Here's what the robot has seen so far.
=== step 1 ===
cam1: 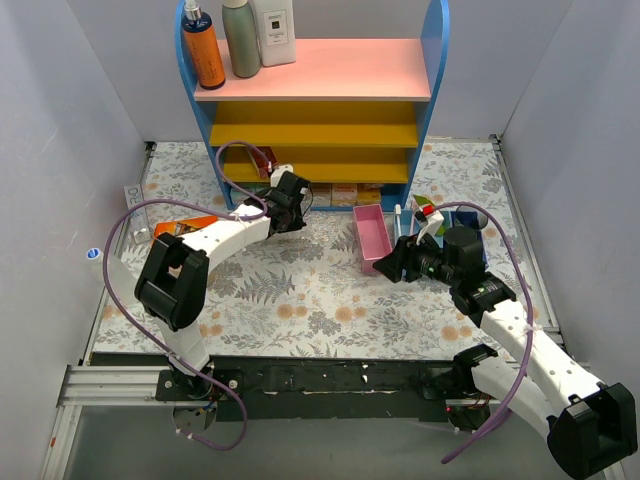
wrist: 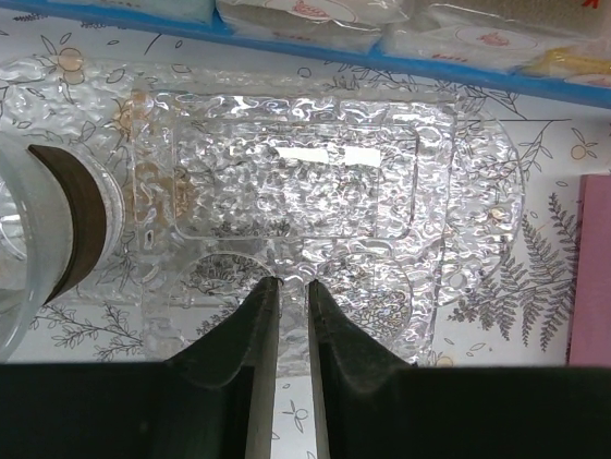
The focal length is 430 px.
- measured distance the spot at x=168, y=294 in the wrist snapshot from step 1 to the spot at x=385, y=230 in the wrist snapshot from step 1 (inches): 4.6
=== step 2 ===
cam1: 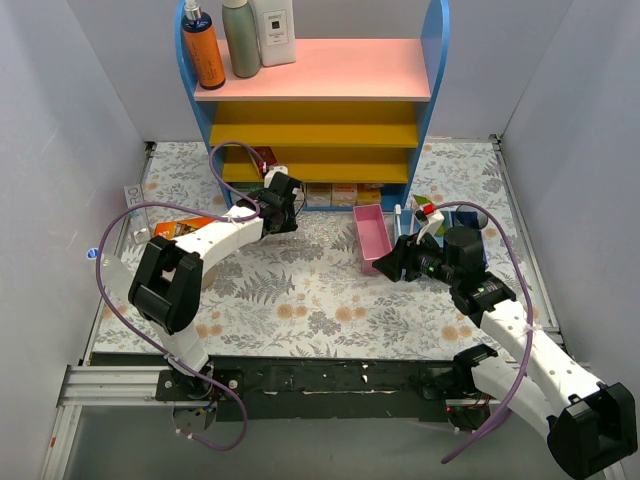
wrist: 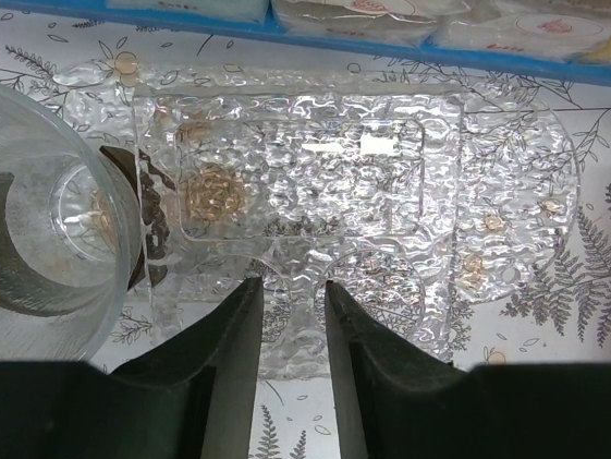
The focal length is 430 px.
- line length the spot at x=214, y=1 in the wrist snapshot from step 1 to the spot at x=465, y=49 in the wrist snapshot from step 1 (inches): 4.2
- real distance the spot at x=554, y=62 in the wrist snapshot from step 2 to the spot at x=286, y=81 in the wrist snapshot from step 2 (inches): 5.0
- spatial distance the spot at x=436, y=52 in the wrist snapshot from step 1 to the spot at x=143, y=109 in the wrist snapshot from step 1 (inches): 5.4
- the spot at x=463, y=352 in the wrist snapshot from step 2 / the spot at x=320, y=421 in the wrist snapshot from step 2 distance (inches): 3.5
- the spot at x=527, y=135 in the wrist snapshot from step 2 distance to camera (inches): 8.8
